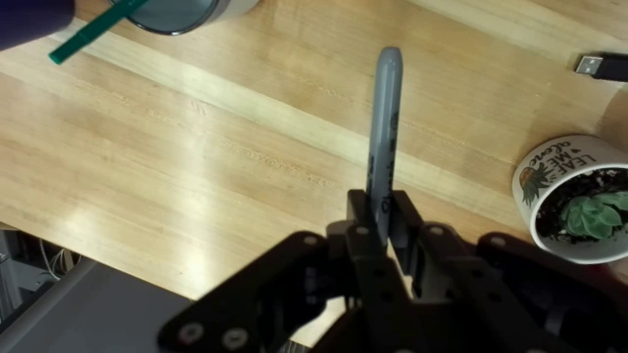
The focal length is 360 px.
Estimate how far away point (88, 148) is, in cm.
36.0
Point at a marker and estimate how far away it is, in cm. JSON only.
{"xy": [389, 75], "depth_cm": 14.2}
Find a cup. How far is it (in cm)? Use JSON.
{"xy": [33, 18], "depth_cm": 25.9}
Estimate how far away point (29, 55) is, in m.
0.32
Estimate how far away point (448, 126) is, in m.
0.28
